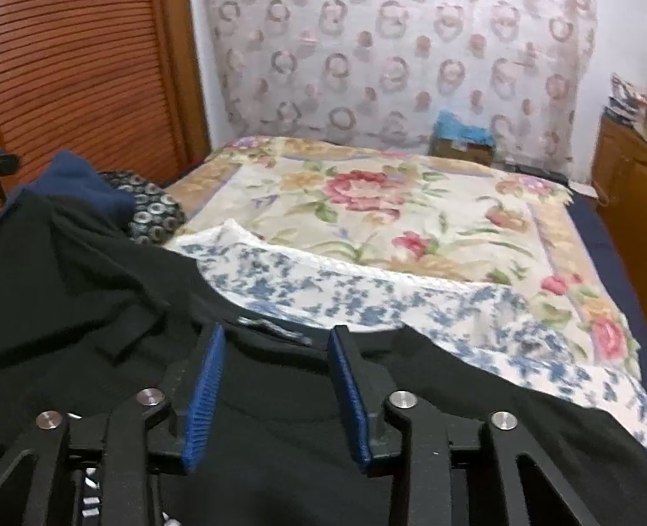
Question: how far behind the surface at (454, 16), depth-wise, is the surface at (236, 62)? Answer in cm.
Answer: The gap is 44 cm.

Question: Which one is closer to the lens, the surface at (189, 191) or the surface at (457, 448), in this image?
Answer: The surface at (457, 448) is closer.

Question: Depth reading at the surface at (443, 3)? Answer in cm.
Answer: Around 133 cm.

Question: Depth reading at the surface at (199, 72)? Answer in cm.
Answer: That's 184 cm.

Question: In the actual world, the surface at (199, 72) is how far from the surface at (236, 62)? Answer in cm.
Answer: Somewhere around 26 cm.

